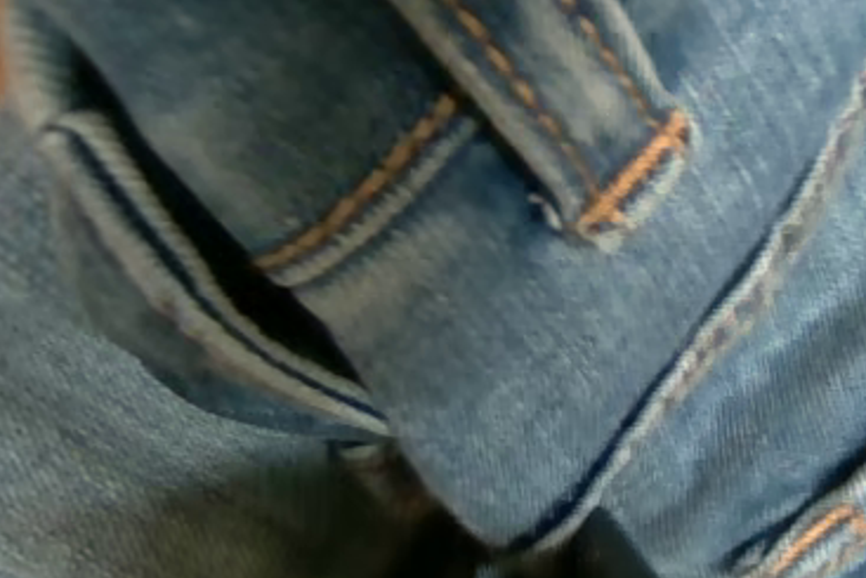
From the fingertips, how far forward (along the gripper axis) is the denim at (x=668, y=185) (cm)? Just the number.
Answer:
1.3
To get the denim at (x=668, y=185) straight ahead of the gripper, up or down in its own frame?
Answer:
up
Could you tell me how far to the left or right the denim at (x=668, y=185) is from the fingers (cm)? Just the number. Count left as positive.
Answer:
-1.7
